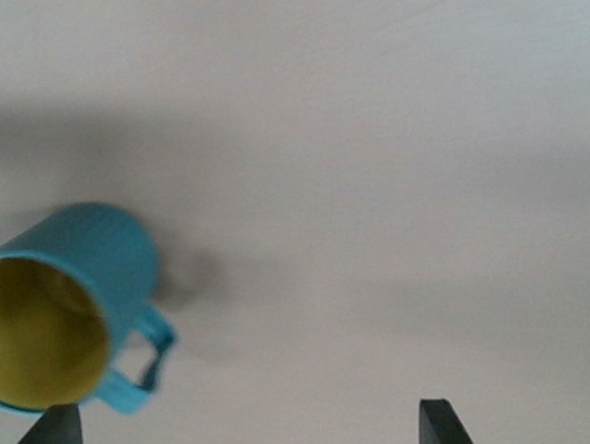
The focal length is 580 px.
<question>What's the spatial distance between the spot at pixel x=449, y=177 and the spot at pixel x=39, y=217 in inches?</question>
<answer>9</answer>
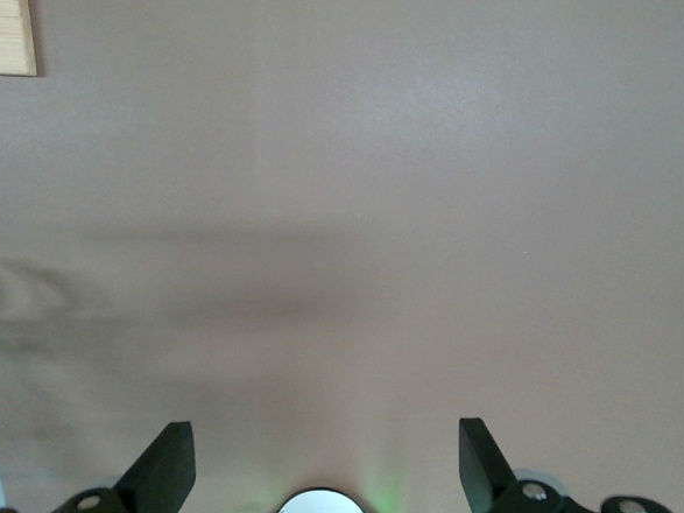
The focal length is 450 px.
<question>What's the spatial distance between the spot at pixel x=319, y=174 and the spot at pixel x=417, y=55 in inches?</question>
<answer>8</answer>
